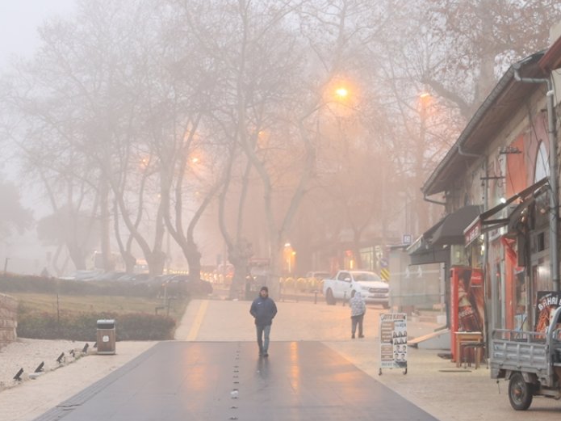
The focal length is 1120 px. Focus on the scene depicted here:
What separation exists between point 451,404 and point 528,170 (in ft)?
22.5

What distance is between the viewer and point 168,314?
143 feet

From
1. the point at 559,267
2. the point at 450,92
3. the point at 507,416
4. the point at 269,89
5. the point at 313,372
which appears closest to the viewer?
the point at 507,416

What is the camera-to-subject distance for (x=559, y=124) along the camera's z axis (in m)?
19.2

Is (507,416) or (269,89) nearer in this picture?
(507,416)

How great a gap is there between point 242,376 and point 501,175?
7520 millimetres

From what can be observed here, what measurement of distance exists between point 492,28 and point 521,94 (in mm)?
11528

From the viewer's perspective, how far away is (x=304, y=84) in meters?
55.2

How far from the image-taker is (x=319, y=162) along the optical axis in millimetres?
70316

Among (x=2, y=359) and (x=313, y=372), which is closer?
(x=313, y=372)

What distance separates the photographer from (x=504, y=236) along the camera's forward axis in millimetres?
23431

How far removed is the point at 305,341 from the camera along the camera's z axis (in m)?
37.3

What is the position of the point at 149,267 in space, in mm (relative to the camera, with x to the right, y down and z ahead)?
(-8155, 3532, 69532)

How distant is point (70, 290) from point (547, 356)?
40818mm

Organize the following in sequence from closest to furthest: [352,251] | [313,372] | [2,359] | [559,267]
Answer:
[559,267] < [313,372] < [2,359] < [352,251]

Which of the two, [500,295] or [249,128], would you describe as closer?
[500,295]

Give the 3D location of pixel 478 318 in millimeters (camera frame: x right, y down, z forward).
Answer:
(4480, 2456, 25866)

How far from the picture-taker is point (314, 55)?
210ft

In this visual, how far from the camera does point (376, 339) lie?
37.2 meters

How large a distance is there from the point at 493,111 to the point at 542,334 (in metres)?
8.72

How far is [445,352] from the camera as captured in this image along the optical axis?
1174 inches

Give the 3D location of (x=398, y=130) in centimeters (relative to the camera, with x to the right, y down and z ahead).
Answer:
(632, -430, 6071)

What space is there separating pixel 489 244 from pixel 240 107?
95.5 ft
